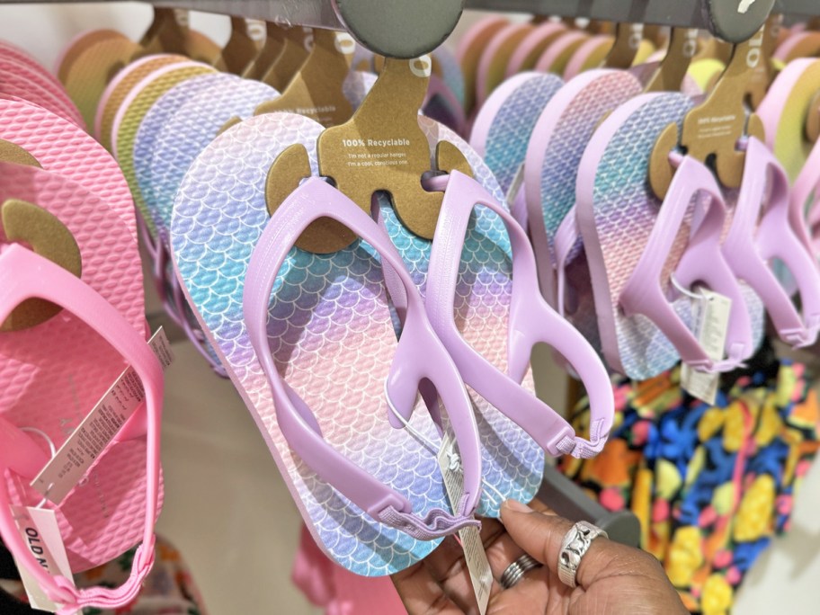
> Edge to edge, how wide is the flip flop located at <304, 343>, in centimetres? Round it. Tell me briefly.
The flip flop located at <304, 343> is roughly 6 centimetres across.
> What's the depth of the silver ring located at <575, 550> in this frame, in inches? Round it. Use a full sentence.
In camera coordinates, the silver ring located at <575, 550> has a depth of 12 inches.
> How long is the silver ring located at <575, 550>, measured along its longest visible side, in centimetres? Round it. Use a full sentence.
Lengthwise, the silver ring located at <575, 550> comes in at around 2 centimetres.
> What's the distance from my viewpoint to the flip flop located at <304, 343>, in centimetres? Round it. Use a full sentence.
Looking through the camera, the flip flop located at <304, 343> is about 27 centimetres away.
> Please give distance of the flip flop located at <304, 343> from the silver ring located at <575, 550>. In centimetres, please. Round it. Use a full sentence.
The distance separating the flip flop located at <304, 343> and the silver ring located at <575, 550> is roughly 12 centimetres.
